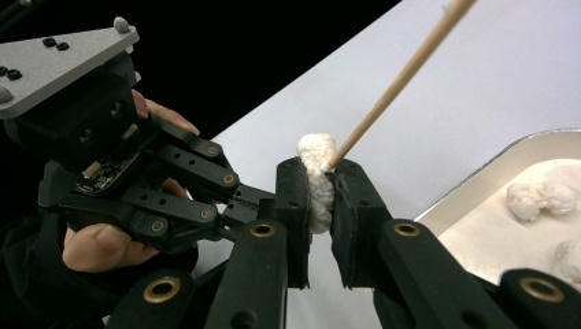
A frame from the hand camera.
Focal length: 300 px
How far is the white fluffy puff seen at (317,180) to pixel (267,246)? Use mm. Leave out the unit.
37
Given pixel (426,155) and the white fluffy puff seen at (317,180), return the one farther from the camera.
pixel (426,155)
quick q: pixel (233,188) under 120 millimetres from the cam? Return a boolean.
false
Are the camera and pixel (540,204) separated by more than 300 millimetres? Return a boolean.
false
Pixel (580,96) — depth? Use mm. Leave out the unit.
197
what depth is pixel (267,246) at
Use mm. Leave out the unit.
64
